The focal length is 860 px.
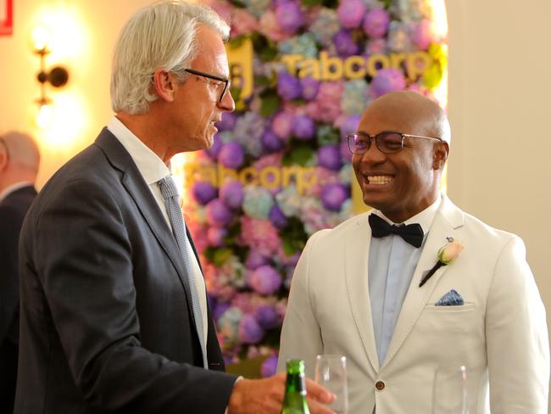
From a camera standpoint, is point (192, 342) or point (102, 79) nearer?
point (192, 342)

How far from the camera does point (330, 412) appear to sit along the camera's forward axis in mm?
1675

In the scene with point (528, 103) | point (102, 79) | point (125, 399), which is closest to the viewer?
point (125, 399)

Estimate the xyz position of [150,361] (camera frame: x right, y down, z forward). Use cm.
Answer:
(-27, 34, 188)

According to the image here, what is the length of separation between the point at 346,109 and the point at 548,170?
99cm

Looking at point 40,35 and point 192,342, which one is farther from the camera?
point 40,35

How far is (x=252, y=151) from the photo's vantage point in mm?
4309

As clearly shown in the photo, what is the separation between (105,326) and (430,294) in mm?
1015

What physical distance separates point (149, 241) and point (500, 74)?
2620 millimetres

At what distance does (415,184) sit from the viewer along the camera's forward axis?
101 inches

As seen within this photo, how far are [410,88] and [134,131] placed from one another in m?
2.13

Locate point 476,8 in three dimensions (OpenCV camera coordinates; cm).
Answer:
(98, -97, 421)

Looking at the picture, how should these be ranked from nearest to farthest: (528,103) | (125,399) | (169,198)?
(125,399) < (169,198) < (528,103)

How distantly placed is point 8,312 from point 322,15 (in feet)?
6.58

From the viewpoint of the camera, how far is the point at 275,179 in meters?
4.27

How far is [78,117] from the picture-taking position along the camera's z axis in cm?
517

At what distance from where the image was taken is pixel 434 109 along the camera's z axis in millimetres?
2658

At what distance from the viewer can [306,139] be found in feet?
13.8

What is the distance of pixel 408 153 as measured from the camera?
2568mm

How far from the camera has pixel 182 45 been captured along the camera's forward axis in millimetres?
2195

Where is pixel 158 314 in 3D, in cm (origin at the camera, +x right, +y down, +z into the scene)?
(-28, 26, 205)

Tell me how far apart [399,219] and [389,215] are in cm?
3

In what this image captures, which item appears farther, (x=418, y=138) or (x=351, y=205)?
(x=351, y=205)
